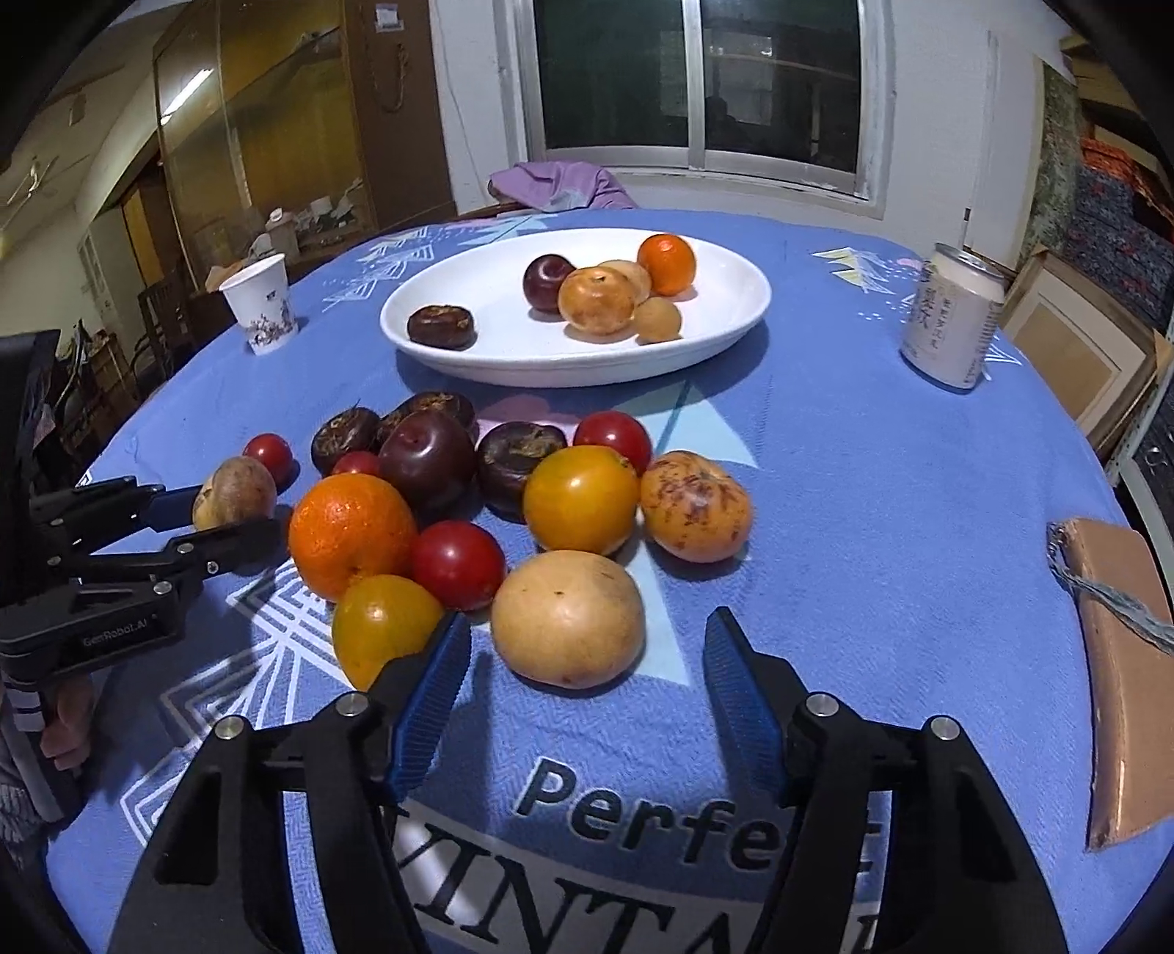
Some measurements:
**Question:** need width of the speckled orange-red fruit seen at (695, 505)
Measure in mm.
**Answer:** 40 mm

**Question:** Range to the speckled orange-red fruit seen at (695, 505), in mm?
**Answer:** 135 mm

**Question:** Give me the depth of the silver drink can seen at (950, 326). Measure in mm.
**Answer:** 202 mm

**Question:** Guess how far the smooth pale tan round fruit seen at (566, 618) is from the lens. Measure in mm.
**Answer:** 115 mm

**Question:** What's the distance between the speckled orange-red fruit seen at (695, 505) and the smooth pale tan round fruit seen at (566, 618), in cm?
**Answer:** 5.2 cm

